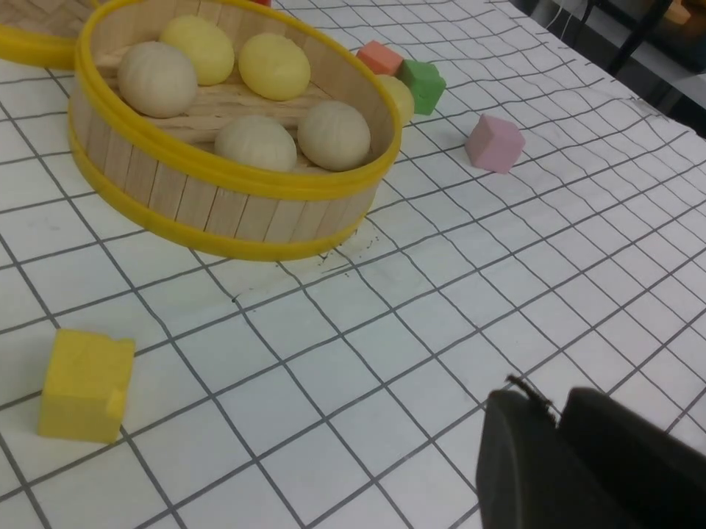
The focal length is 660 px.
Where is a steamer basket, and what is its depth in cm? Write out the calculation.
Position in the image: (240, 211)
Opposite edges: (75, 69), (377, 184)
Size in the image = sqrt((377 - 75)**2 + (184 - 69)**2) = 323 px
True size ~ 19.3 cm
Distance from the camera = focal length * true size / size in the image = 660 * 19.3 / 323 = 39.4 cm
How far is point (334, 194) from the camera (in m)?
0.397
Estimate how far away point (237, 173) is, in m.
0.367
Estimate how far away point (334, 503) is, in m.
0.312
